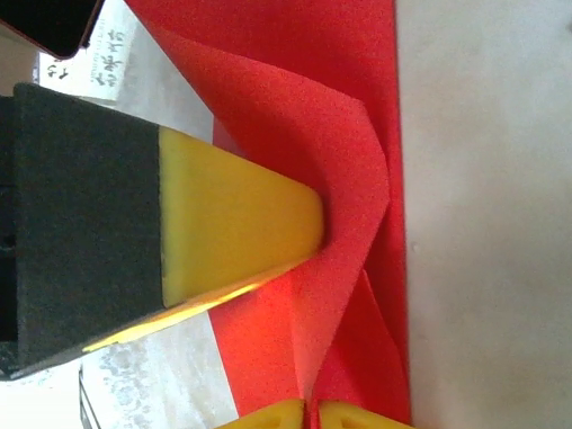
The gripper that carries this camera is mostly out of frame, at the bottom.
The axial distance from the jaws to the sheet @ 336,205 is 2.6 centimetres.
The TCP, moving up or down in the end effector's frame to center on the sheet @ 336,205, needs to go 3.9 centimetres up.
